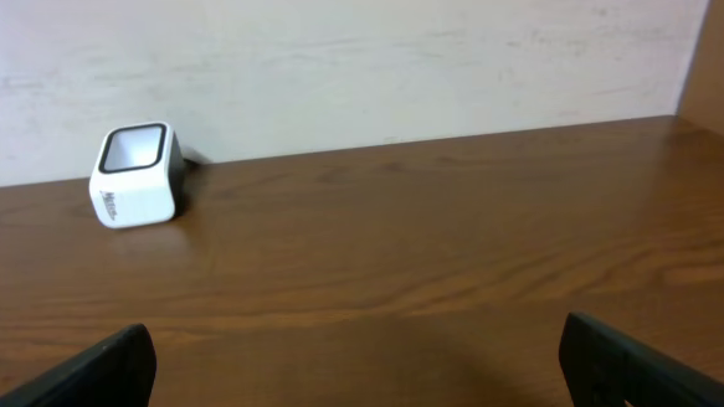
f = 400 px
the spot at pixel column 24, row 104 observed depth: 0.528 metres
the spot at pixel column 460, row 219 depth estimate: 0.436 metres
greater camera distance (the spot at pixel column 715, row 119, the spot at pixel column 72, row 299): the spot at pixel column 715, row 119
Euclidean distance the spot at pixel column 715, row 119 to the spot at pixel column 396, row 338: 0.580 metres
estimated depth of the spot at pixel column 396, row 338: 0.304 metres
